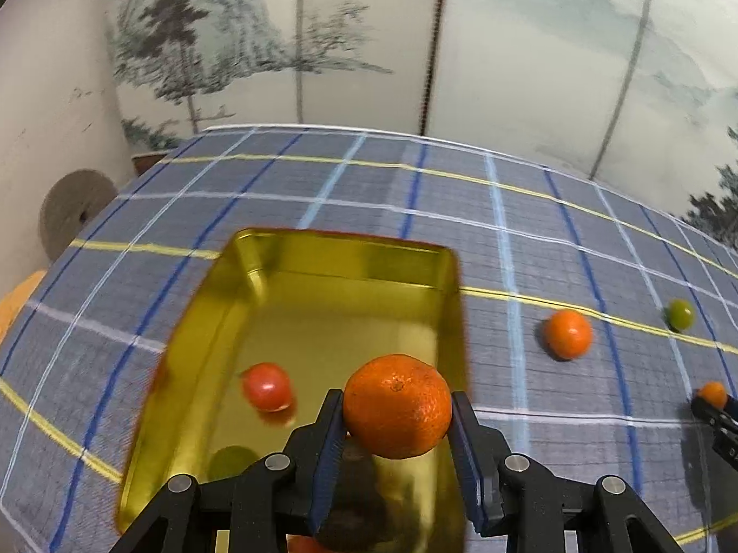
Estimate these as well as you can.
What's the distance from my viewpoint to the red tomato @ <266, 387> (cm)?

18.4 centimetres.

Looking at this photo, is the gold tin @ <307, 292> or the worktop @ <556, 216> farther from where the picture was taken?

The worktop.

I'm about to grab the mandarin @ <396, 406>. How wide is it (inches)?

1.4 inches.

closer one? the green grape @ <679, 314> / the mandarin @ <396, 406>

The mandarin.

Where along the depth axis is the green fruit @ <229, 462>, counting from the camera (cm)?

17.4 centimetres.

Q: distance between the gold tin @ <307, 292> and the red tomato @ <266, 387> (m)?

0.102 metres.

